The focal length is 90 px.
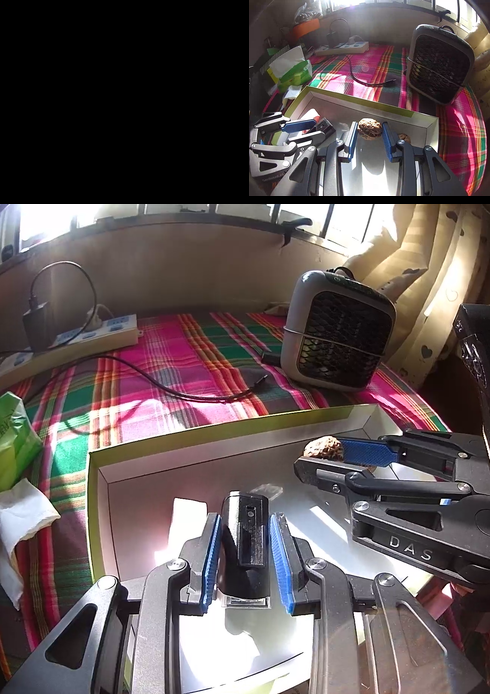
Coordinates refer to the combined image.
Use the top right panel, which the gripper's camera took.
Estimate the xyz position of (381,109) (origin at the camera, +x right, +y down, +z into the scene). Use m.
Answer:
(0.018, 0.011, 0.127)

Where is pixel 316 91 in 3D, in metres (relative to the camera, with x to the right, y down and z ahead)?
(-0.105, -0.020, 0.163)

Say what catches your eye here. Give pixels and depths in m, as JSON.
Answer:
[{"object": "brown walnut", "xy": [369, 129], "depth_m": 0.105}]

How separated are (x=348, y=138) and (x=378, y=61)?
0.786 ft

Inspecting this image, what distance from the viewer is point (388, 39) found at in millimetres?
373

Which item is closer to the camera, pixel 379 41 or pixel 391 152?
pixel 391 152

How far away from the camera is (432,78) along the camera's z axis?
0.123m

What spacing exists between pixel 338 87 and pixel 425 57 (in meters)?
0.181

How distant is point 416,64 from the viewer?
0.131 meters

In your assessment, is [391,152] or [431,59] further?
[431,59]

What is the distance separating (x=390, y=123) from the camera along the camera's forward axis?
136 millimetres

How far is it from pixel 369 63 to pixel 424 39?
17.9 cm

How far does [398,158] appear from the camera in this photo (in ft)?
0.208

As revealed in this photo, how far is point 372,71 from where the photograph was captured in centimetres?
22.6

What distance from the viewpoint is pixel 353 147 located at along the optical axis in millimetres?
82

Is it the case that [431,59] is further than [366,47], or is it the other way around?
[366,47]

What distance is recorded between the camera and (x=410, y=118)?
0.116 meters

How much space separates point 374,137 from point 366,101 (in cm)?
4.9
